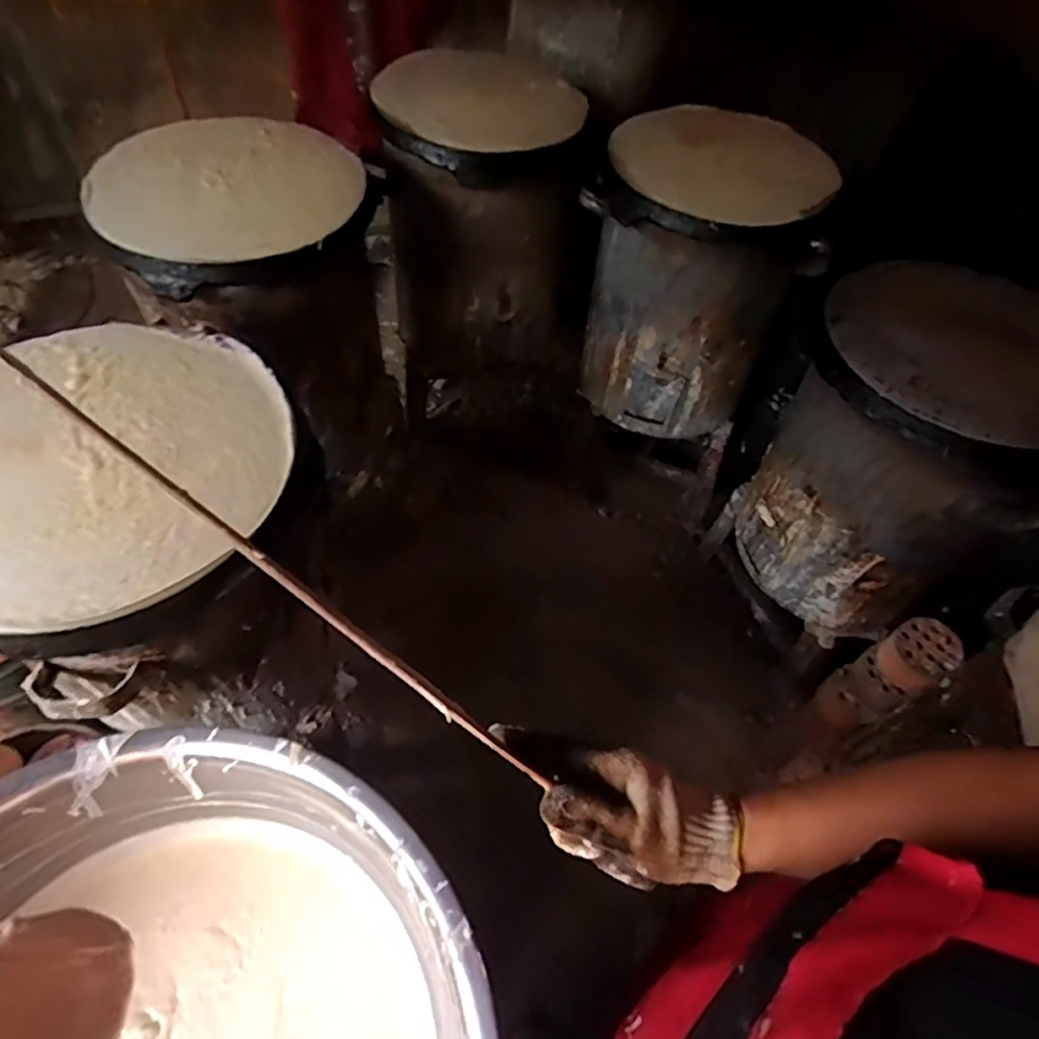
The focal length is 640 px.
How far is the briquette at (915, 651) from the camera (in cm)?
106.1
